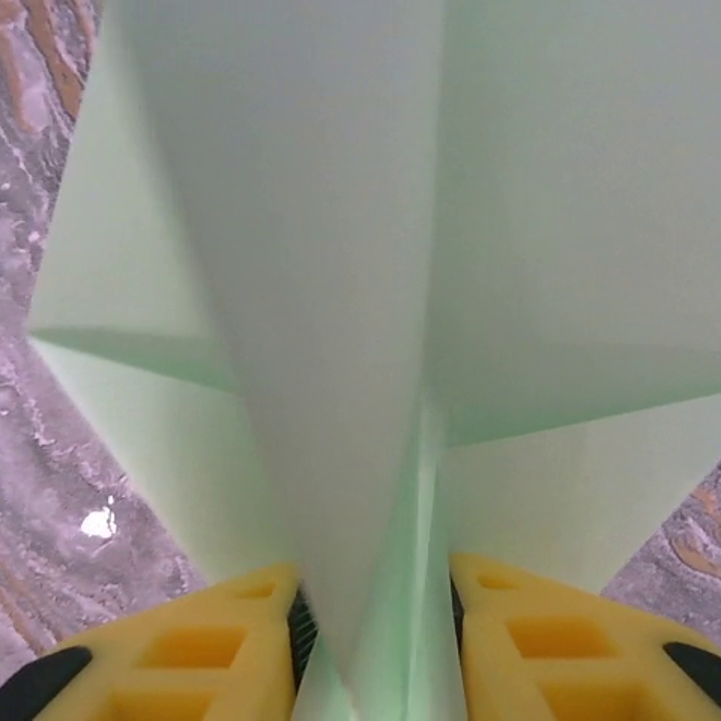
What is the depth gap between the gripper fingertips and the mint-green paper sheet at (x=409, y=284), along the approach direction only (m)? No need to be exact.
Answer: 0.03 m.
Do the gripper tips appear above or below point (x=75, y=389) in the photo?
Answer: Below.
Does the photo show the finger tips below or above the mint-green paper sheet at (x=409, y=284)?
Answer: Below.
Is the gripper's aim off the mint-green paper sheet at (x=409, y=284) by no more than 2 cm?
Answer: No.
